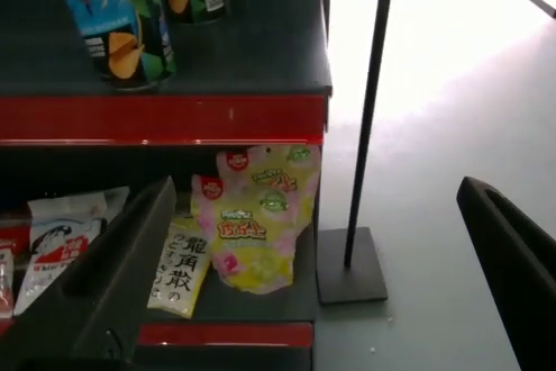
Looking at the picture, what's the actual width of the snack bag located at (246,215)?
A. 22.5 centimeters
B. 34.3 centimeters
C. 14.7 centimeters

C

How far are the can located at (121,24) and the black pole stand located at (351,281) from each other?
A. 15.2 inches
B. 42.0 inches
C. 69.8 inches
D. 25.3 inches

B

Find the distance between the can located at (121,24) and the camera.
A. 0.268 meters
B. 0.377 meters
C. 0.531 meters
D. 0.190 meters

A

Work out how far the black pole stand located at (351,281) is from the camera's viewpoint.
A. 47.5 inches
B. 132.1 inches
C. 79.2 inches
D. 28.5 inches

A

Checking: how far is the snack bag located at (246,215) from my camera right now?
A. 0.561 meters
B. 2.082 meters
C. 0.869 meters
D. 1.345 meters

A

